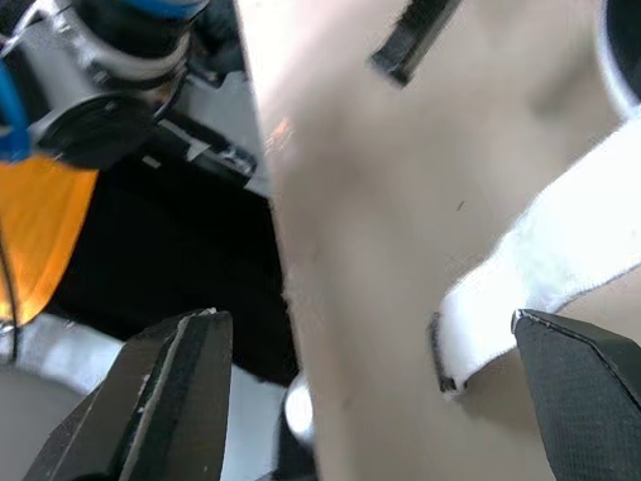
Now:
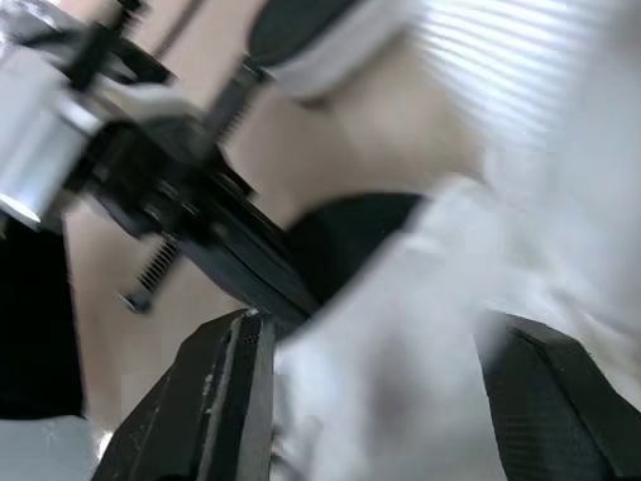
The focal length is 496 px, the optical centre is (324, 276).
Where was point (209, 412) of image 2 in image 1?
on the gripper
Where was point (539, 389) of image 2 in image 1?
on the gripper
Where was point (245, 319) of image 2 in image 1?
on the gripper
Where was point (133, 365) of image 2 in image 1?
[345, 219]
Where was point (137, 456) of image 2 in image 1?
on the gripper
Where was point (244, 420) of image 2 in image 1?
on the gripper
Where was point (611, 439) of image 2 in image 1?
on the gripper
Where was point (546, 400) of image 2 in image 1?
on the gripper
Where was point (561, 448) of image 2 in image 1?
on the gripper
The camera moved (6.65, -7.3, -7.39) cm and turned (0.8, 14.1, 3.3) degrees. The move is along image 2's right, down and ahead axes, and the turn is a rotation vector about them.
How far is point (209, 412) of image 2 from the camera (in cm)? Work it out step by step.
Match in image 1: it moves with the camera, so can't triangulate
Depth by eye ≈ 6.4 cm
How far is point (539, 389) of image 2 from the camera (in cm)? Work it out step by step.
Match in image 1: it moves with the camera, so can't triangulate
Depth by eye ≈ 7.5 cm
